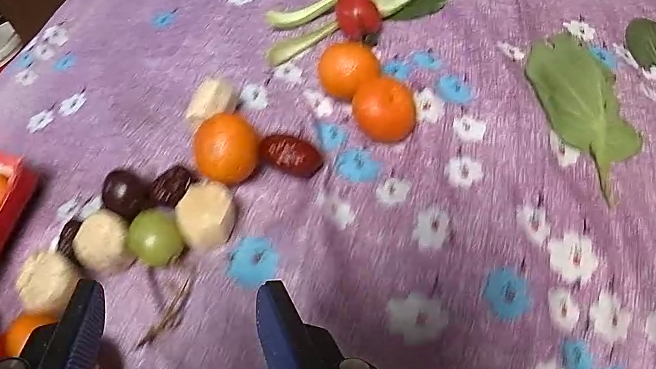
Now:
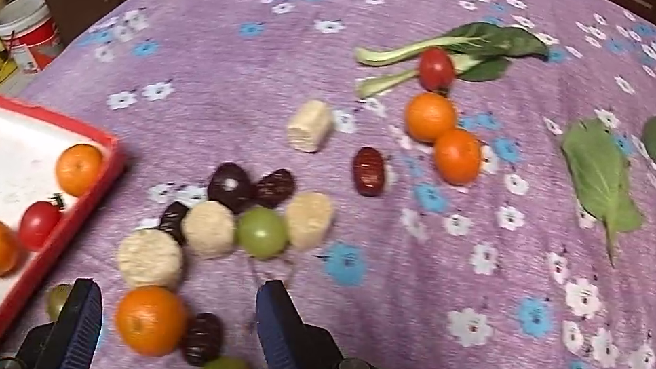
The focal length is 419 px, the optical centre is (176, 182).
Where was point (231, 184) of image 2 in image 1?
[122, 190]
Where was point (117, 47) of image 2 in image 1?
[39, 66]
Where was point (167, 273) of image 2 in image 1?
[58, 293]
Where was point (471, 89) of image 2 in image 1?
[405, 29]
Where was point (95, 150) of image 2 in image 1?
[1, 176]
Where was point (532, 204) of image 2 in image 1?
[492, 149]
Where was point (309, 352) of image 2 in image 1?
on the gripper
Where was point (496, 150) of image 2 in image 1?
[439, 93]
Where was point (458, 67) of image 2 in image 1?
[385, 7]
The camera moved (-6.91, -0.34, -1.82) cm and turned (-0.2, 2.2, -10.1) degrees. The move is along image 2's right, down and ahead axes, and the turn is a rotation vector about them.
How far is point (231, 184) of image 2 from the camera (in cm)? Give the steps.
Same point in image 1: (122, 190)
Lens distortion: small
Without the rotation = (122, 190) rotated by (0.2, -2.2, 10.1) degrees = (105, 178)
Disparity in x = 105 - 231 = -126 px
Pixels from centre = 105 - 176 = -71 px
Depth = (focal length · move right - pixels from centre · move ahead) / disparity = (419 · (-6.91) - (-71) · (-1.82)) / (-126) = (-2895.29 - 129.22) / (-126) = -3024.51 / (-126) = 24.0 cm
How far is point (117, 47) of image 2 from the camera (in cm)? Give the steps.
Same point in image 1: (39, 66)
Lens distortion: too large to triangulate
Depth by eye ≈ 40.3 cm
